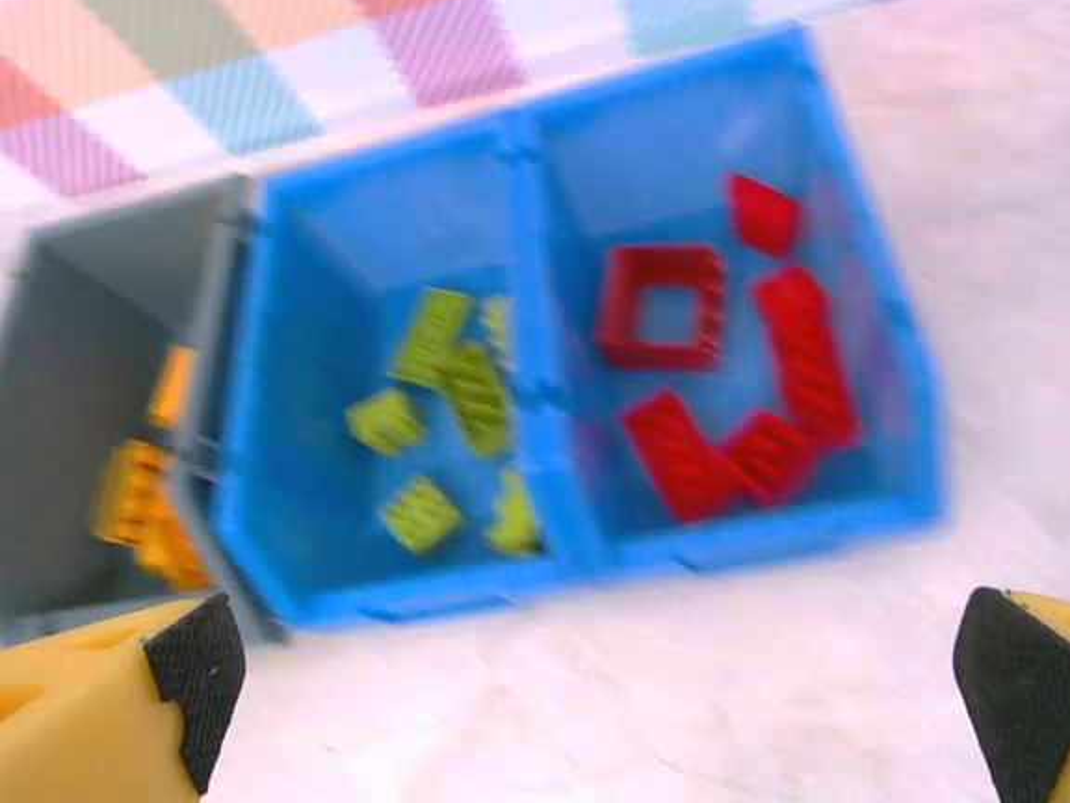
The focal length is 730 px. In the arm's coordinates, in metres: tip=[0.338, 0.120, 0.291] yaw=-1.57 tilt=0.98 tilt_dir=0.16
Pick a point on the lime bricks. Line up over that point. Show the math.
Lime bricks: pixel (482, 402)
Where the gripper would land: (742, 725)
Error right in the image ~ -0.127 m
Error up in the image ~ 0.167 m
Image right, in the arm's axes = (cos(yaw), sin(yaw)) = (cos(-1.57), sin(-1.57)) = (0.001, -1.000)
Image up, in the arm's axes = (-sin(yaw), cos(yaw)) = (1.000, 0.001)
Move = error right * image right + error up * image up = -0.127 * (0.001, -1.000) + 0.167 * (1.000, 0.001) = (0.167, 0.127) m
Goal = tip + move = (0.338, 0.120) + (0.167, 0.127) = (0.505, 0.247) m
Length of the move = sqrt(0.167**2 + 0.127**2) = 0.210 m
Lined up already (within 0.02 m)? 0.210 >= 0.02, so no
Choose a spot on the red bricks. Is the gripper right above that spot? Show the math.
Red bricks: pixel (682, 460)
Where the gripper would land: (742, 725)
Error right in the image ~ -0.015 m
Error up in the image ~ 0.118 m
Image right, in the arm's axes = (cos(yaw), sin(yaw)) = (cos(-1.57), sin(-1.57)) = (0.001, -1.000)
Image up, in the arm's axes = (-sin(yaw), cos(yaw)) = (1.000, 0.001)
Move = error right * image right + error up * image up = -0.015 * (0.001, -1.000) + 0.118 * (1.000, 0.001) = (0.118, 0.015) m
Goal = tip + move = (0.338, 0.120) + (0.118, 0.015) = (0.456, 0.135) m
Length of the move = sqrt(0.118**2 + 0.015**2) = 0.119 m
Lined up (within 0.02 m)? 0.119 >= 0.02, so no
